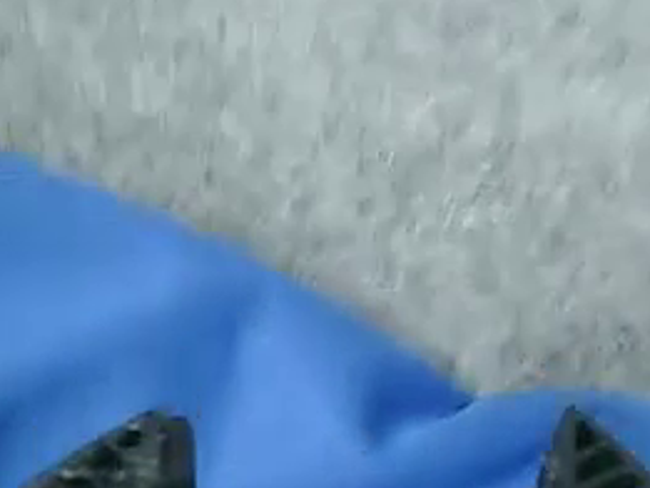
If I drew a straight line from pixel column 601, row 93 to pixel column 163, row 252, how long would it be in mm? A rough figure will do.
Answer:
Close to 88 millimeters.
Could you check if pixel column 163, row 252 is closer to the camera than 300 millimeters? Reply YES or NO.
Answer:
YES
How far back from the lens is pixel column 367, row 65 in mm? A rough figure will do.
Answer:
213 millimeters.
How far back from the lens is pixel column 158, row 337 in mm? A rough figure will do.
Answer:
Approximately 193 millimeters.
